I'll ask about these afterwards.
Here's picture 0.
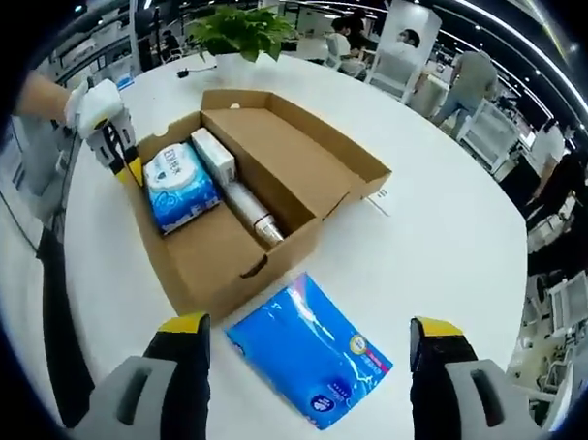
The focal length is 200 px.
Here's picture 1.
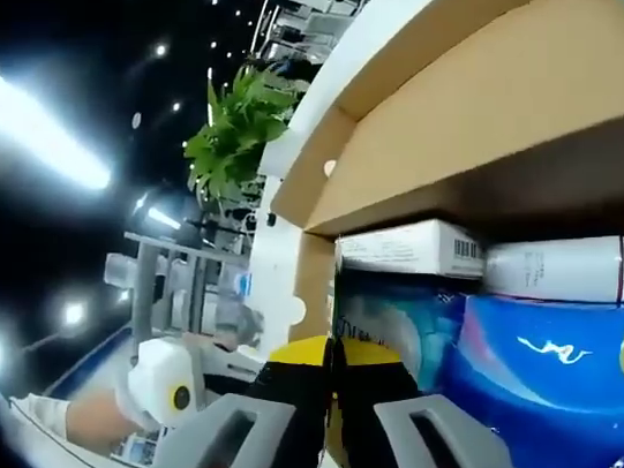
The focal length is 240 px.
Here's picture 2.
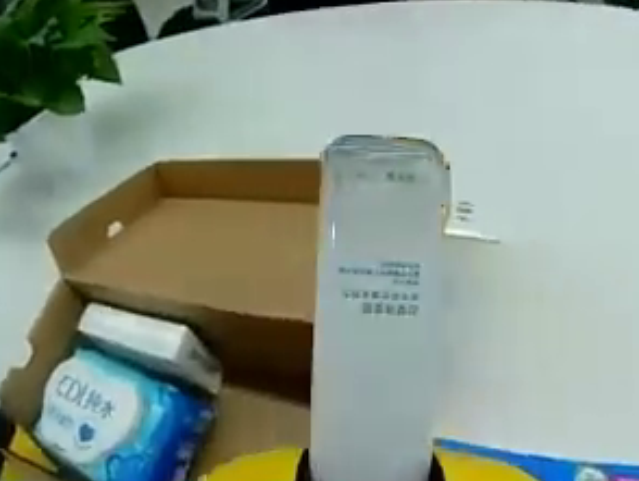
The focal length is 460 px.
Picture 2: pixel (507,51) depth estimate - 593 millimetres
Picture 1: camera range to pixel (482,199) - 82 millimetres
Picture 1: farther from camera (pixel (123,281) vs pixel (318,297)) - pixel (123,281)
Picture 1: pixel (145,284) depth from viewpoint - 1967 millimetres
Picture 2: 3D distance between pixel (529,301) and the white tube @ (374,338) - 267 millimetres
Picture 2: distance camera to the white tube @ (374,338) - 96 millimetres
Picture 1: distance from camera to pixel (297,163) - 239 millimetres
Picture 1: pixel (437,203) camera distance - 100 millimetres
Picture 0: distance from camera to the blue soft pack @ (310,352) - 140 millimetres
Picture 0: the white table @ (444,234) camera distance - 311 millimetres
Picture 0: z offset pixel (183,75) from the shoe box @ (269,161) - 460 millimetres
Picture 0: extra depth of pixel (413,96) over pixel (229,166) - 1832 millimetres
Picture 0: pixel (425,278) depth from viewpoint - 259 millimetres
